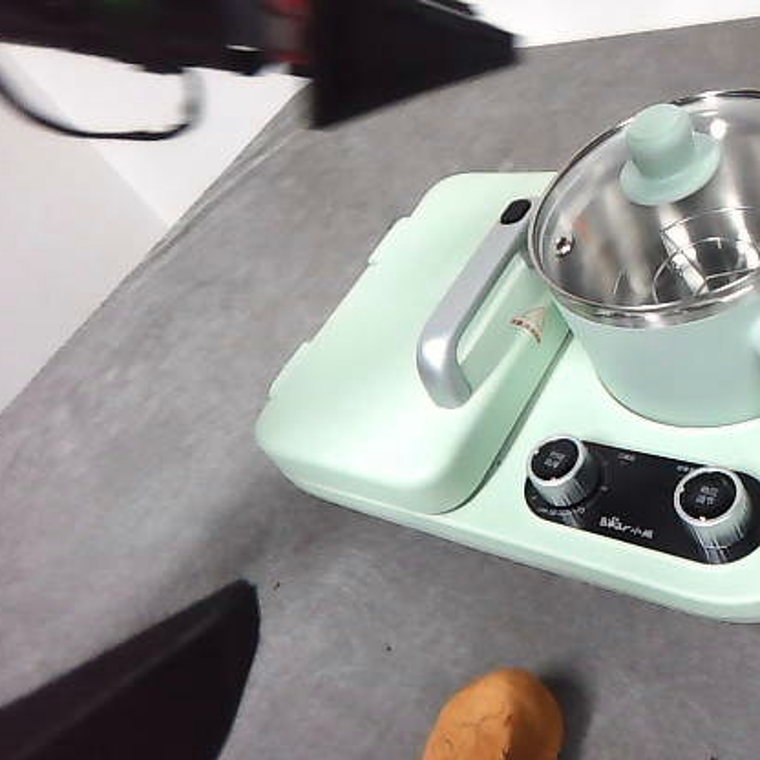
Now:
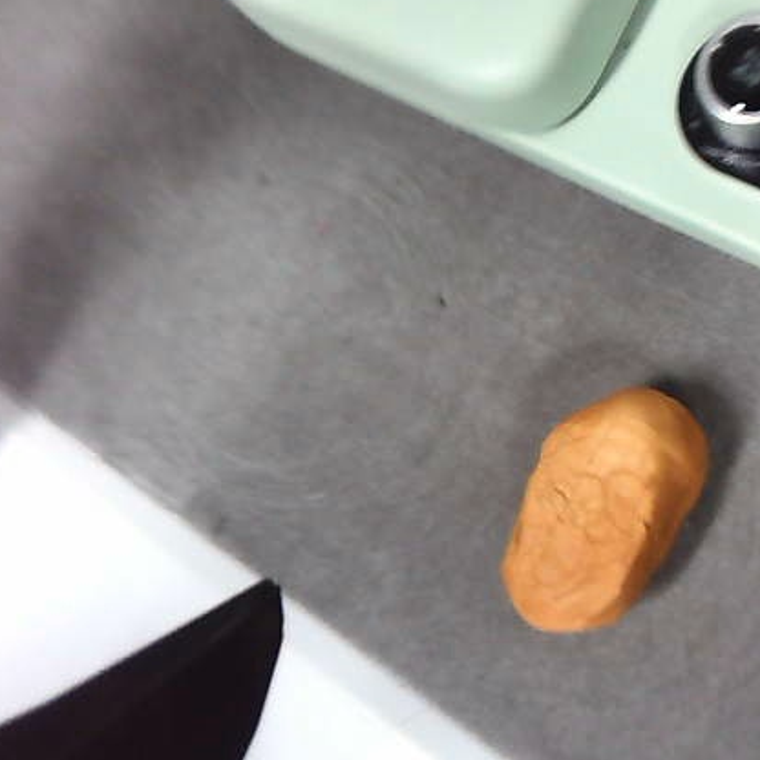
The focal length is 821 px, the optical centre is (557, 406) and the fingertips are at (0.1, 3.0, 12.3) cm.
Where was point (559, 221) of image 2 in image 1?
[472, 584]
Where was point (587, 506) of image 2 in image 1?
[464, 747]
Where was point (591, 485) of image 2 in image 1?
[468, 731]
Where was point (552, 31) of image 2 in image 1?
[448, 447]
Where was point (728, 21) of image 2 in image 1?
[544, 440]
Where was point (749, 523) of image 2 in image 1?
out of view
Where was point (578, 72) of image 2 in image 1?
[466, 474]
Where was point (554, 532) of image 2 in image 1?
out of view
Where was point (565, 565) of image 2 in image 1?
out of view
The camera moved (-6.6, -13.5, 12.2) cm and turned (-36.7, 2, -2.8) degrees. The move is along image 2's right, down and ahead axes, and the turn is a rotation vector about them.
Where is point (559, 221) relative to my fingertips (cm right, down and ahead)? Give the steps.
Match in image 1: (472, 584)
Lens distortion: small
Without the rotation = (472, 584) rotated by (36.7, -2, 2.8) degrees = (439, 26)
Shift in y = 26 - 221 = -195 px
Pixels from centre = 26 - 406 = -380 px
Depth = (focal length · move down - pixels from centre · move ahead) / shift = (821 · (-13.5) - (-380) · 12.2) / (-195) = (-11083.5 - (-4636)) / (-195) = -6447.5 / (-195) = 33.1 cm
Right of the camera = (x - centre x) · depth / focal length = (559 - 557) · 33.1 / 821 = 0.1 cm
Down from the camera = (y - centre y) · depth / focal length = (221 - 406) · 33.1 / 821 = -7.5 cm
From the fingertips = (right, down, depth) - fingertips = (0.1, -7.5, 33.1) - (0.1, 3.0, 12.3) = (0.0, -10.5, 20.8) cm
Between the fingers? no
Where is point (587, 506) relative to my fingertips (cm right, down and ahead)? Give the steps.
Match in image 1: (464, 747)
Lens distortion: small
Without the rotation = (464, 747) rotated by (36.7, -2, 2.8) degrees = (436, 194)
Shift in y = 194 - 506 = -312 px
Pixels from centre = 194 - 406 = -212 px
Depth = (focal length · move down - pixels from centre · move ahead) / shift = (821 · (-13.5) - (-212) · 12.2) / (-312) = (-11083.5 - (-2586.4)) / (-312) = -8497.1 / (-312) = 27.2 cm
Right of the camera = (x - centre x) · depth / focal length = (587 - 557) · 27.2 / 821 = 1.0 cm
Down from the camera = (y - centre y) · depth / focal length = (506 - 406) · 27.2 / 821 = 3.3 cm
From the fingertips = (right, down, depth) - fingertips = (1.0, 3.3, 27.2) - (0.1, 3.0, 12.3) = (0.9, 0.3, 14.9) cm
Between the fingers? no
